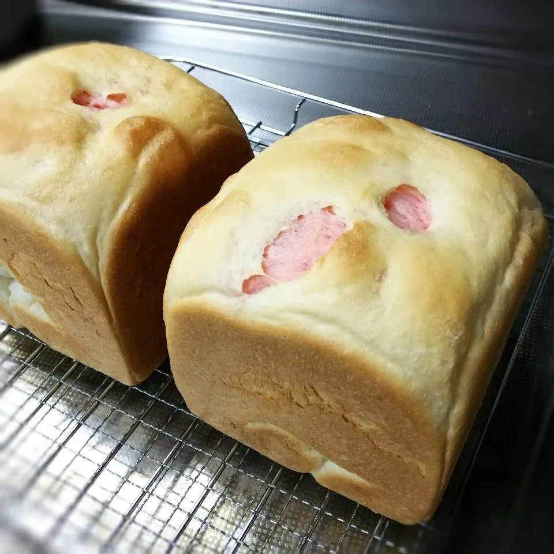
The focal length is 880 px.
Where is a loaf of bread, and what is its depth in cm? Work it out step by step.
Pixel: (354, 303)
Endpoints: (279, 461), (432, 135)
Size in pixels = sqrt((432 - 279)^2 + (461 - 135)^2) = 360 px
True size: about 14.5 cm
Distance = focal length * true size / size in pixels = 880 * 14.5 / 360 = 35.4 cm
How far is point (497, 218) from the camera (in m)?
0.363
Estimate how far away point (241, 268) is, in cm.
35.1
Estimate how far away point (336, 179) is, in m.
0.366
